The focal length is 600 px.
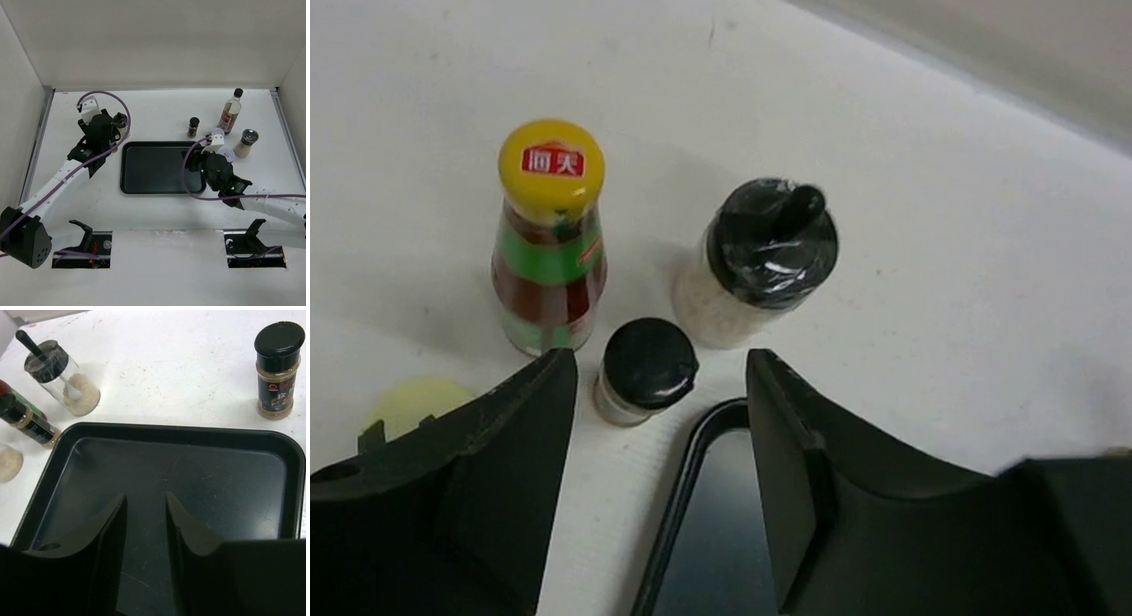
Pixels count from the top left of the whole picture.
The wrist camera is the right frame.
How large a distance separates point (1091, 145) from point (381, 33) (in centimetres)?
56.4

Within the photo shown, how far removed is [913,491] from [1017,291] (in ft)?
1.45

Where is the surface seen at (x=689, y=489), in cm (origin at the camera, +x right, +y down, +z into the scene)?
(-1.8, 10.4, 34.4)

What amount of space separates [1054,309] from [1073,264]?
4.7cm

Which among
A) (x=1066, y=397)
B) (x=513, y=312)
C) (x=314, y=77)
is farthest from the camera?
(x=1066, y=397)

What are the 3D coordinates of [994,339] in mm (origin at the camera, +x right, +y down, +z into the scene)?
(194, 23, 440)

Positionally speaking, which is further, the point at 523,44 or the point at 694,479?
the point at 523,44

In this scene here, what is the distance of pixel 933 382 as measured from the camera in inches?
16.39

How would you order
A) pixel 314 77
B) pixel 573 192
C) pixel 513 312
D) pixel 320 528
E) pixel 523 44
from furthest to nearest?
pixel 523 44 > pixel 314 77 > pixel 513 312 > pixel 573 192 > pixel 320 528

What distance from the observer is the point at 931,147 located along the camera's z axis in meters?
0.48

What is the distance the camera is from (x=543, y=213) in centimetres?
18.4

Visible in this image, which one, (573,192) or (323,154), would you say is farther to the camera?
(323,154)

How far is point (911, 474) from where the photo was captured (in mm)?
73

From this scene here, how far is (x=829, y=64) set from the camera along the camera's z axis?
0.47 meters

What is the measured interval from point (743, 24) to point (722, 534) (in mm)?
371

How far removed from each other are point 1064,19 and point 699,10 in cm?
28.2

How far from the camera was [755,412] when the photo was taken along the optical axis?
14.0 centimetres

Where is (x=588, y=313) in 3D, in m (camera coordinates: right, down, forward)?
(-0.065, 0.003, 0.289)

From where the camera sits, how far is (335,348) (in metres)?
0.32

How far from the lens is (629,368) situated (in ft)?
0.84

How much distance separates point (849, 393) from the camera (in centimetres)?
39.7

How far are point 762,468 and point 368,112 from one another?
14.41 inches
